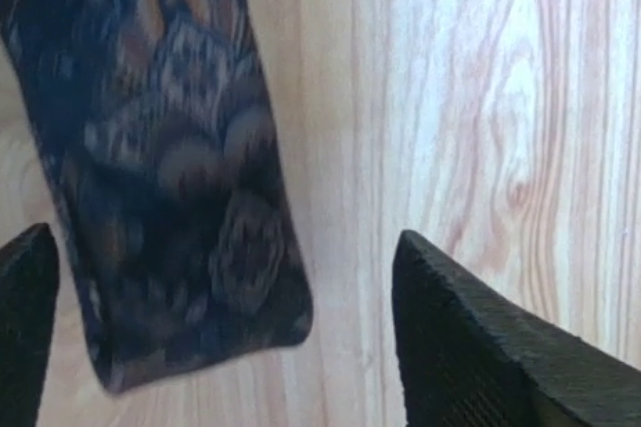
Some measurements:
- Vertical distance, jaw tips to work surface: 1.1 inches.
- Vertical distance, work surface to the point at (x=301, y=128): 0.0 inches.
